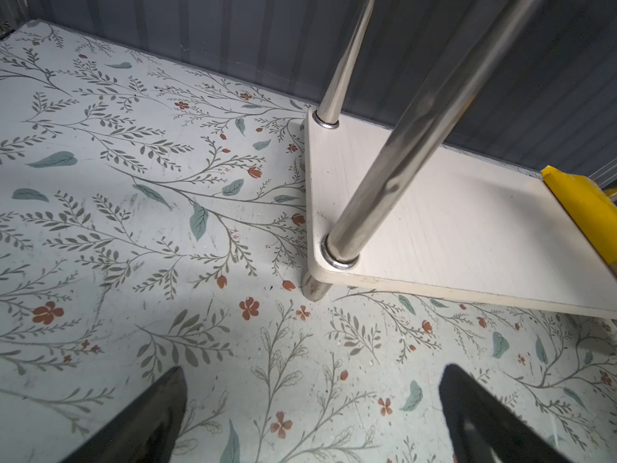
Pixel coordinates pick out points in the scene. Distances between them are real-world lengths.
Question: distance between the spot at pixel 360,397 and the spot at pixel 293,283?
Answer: ~10.1 centimetres.

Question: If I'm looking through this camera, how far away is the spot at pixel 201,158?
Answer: ~28.7 centimetres.

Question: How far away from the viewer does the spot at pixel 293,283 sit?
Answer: ~23.8 centimetres.

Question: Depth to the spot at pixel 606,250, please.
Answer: ~30.7 centimetres.

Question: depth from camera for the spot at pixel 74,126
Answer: ~25.8 centimetres.

